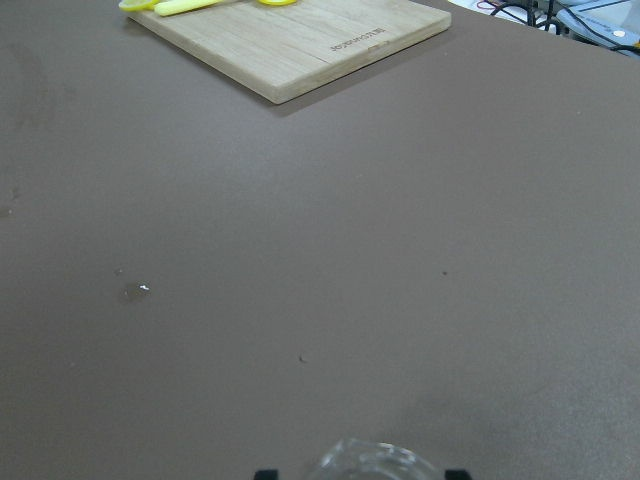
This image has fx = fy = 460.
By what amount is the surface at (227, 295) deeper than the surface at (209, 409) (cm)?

4.7 centimetres

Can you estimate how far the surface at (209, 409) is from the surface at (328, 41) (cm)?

37.5 centimetres

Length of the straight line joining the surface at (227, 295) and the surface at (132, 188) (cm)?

13.1 centimetres

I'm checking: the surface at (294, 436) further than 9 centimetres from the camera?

Yes

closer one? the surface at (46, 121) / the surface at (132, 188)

The surface at (132, 188)

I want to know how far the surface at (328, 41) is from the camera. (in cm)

46.0 centimetres

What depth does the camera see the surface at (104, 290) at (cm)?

26.5 centimetres

